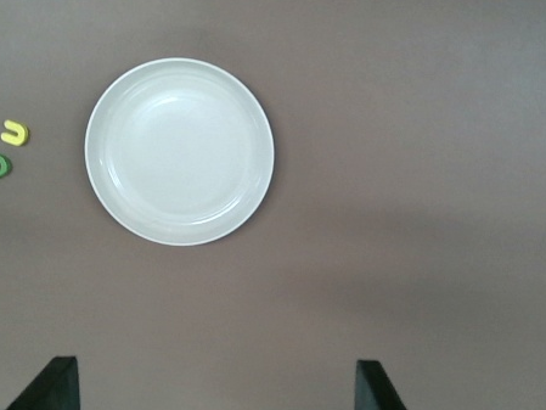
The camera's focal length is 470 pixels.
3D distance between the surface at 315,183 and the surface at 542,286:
12 inches
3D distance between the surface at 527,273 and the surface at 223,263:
14 inches
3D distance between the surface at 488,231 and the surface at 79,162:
19 inches
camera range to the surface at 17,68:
19 inches
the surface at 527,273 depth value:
22 inches
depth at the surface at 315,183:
21 inches
